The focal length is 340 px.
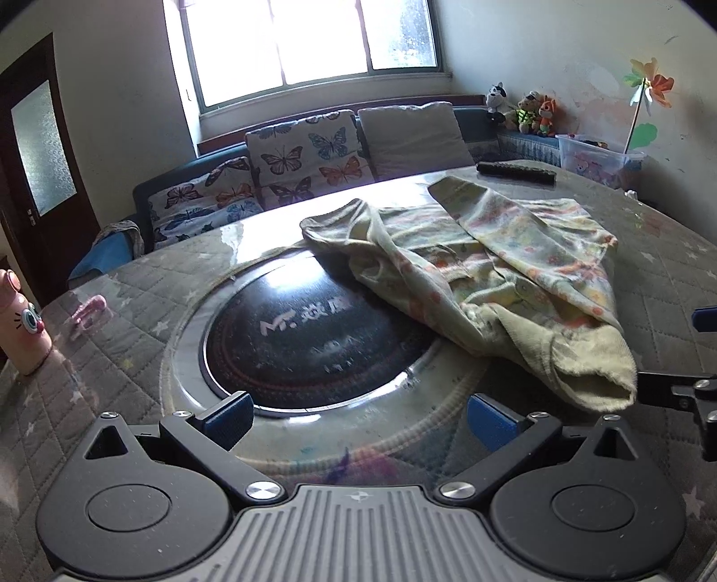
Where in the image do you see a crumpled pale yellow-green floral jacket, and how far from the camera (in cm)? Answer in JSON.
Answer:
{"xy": [507, 264], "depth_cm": 29.5}

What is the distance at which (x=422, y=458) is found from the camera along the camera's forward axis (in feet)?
0.577

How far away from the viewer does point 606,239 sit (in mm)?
306

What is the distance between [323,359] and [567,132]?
2.063 m

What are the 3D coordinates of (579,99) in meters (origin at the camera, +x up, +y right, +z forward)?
(1.202, 1.215, 1.267)

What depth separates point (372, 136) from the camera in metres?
1.662

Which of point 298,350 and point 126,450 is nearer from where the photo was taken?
point 126,450

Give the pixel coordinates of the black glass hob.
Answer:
[314, 345]

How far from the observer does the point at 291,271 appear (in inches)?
14.96

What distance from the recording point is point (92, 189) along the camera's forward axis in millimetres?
1442

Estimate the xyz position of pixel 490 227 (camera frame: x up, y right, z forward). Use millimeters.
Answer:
(99, 147, 351)

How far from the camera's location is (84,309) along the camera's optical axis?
0.368m

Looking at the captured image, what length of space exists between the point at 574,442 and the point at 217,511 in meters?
0.095

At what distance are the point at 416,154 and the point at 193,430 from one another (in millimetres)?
1903

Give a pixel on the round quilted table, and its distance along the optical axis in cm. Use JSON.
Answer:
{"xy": [135, 309], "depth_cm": 37.2}

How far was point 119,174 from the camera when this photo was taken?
4.842 feet

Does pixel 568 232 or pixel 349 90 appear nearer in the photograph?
pixel 568 232

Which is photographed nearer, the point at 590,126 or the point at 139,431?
the point at 139,431

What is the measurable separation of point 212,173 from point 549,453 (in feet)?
6.083

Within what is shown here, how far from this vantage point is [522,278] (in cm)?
25.3
